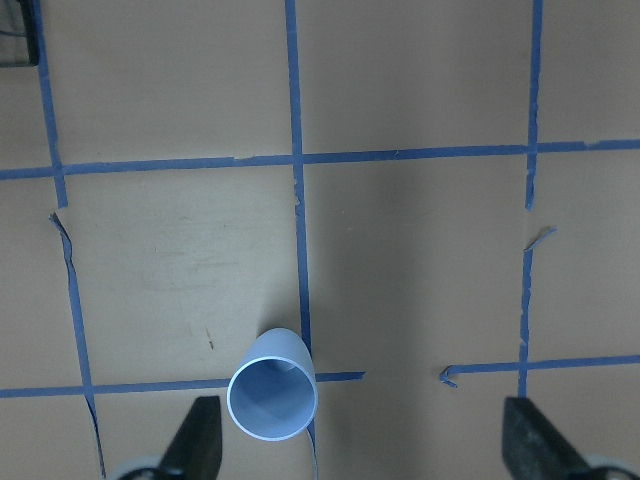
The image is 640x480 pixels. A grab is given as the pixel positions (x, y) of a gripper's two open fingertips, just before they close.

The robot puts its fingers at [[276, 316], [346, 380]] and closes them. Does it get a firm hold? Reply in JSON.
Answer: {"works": false, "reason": "slips"}

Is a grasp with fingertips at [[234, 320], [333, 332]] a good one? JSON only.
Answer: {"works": false, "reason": "slips"}

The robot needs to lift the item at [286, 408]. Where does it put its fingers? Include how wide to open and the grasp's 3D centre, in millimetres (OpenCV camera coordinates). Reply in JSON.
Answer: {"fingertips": [[225, 377], [324, 390]], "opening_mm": 90, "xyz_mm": [-43, 130, 423]}

